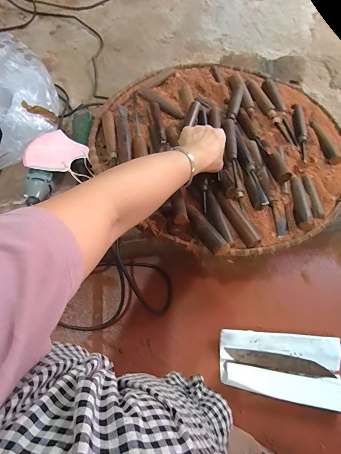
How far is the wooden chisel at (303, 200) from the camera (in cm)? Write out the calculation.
Endpoints: (293, 175), (306, 231)
Physical size ≈ 10.0 cm
Size in pixels = √((306 − 293)² + (231 − 175)²) = 57 px
Focal length ≈ 280 px
Distance = focal length × physical size ÷ size in pixels = 280 × 10.0 ÷ 57 = 49.1 cm
